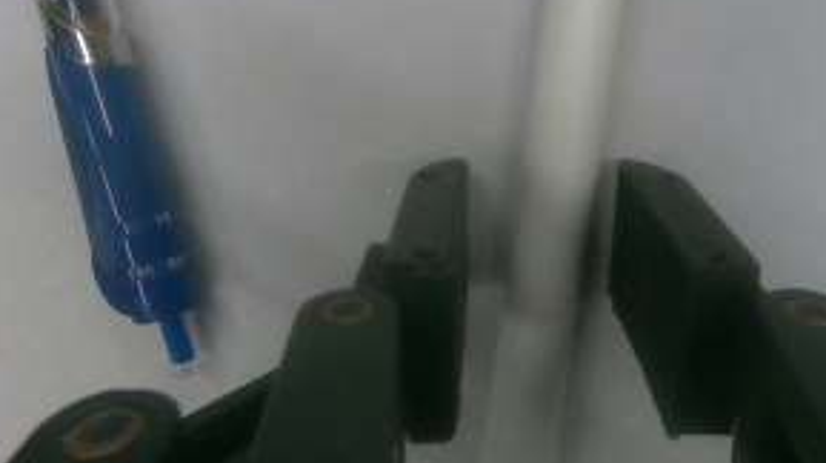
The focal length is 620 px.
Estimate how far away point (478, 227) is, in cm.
11.1
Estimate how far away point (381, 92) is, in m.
0.109
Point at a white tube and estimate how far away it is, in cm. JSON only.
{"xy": [573, 61], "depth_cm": 10.2}
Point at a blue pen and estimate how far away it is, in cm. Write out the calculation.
Pixel: (138, 241)
Edge pixels: (57, 106), (139, 83)
Apparent size = sqrt((139 - 57)**2 + (106 - 83)**2) = 85 px
Physical size ~ 1.3 cm
Depth = focal length * physical size / apparent size = 620 * 1.3 / 85 = 9.5 cm
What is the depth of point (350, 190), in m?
0.111
